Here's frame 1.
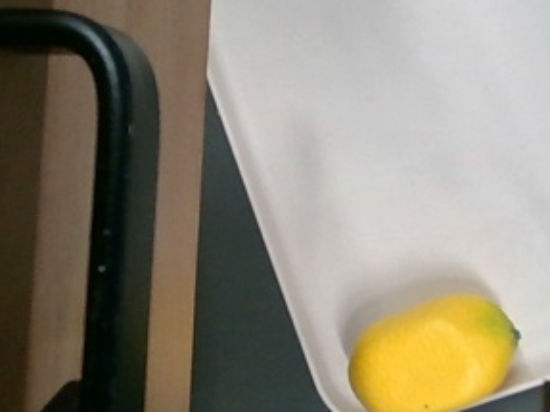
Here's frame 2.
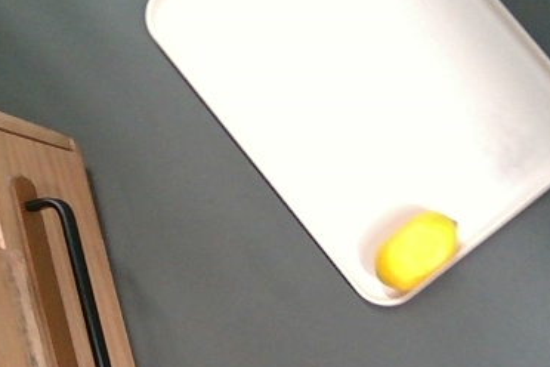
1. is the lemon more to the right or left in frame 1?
Right.
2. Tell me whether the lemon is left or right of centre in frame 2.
Right.
